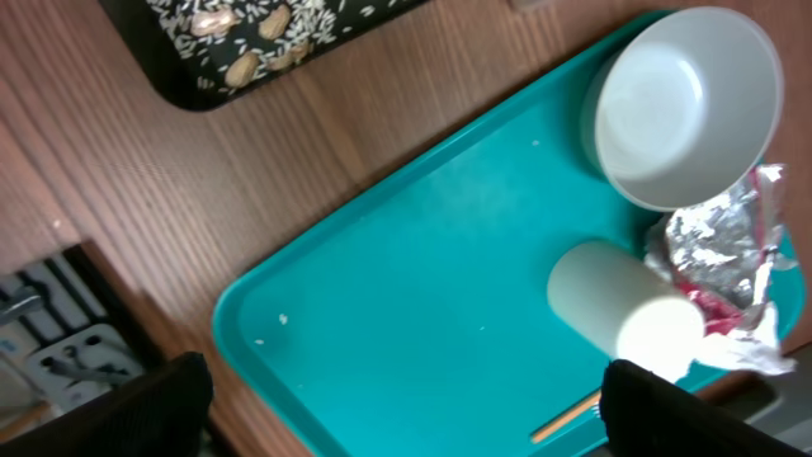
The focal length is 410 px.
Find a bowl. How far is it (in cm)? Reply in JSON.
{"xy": [687, 108], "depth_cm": 29.4}
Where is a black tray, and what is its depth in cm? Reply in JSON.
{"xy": [184, 61], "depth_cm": 25.8}
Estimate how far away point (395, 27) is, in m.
0.268
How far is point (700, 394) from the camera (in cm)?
37.4
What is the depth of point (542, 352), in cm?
34.6
